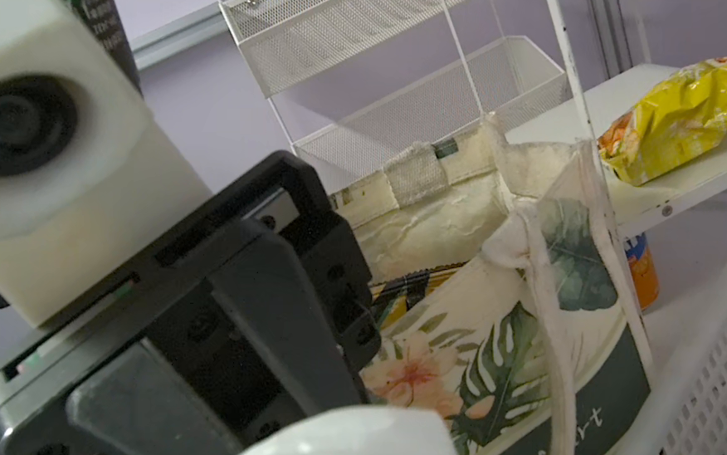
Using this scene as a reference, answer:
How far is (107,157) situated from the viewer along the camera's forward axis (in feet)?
0.374

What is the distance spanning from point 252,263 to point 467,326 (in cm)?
14.2

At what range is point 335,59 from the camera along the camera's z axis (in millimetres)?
631

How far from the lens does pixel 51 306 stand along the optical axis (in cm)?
14.7

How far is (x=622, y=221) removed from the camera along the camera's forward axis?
361 millimetres

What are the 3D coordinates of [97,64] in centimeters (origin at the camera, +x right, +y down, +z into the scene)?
(-4.3, -2.5, 10.2)

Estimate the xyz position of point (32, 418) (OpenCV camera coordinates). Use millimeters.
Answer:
(-68, 38, 127)

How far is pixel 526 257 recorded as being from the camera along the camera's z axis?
247 mm

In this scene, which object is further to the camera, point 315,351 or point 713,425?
point 713,425

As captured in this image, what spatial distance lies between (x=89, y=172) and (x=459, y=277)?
0.540 feet

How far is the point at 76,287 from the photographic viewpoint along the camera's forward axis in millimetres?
149

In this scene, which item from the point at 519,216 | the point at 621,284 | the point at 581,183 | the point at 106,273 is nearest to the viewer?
the point at 106,273

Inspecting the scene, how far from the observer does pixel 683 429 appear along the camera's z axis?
0.964 feet

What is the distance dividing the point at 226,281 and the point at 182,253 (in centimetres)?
2.3

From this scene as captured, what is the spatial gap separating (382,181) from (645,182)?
19.2 centimetres

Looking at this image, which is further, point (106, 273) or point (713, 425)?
point (713, 425)

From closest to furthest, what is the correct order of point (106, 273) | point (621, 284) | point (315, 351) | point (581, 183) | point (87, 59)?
point (87, 59)
point (315, 351)
point (106, 273)
point (581, 183)
point (621, 284)

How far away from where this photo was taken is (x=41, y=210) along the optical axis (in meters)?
0.111

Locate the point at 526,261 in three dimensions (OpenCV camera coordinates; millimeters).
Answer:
(76, 15, 247)

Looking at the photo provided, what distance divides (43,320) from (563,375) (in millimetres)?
207

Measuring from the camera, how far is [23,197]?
0.354ft

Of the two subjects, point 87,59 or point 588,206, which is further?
point 588,206

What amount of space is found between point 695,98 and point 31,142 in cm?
36.6
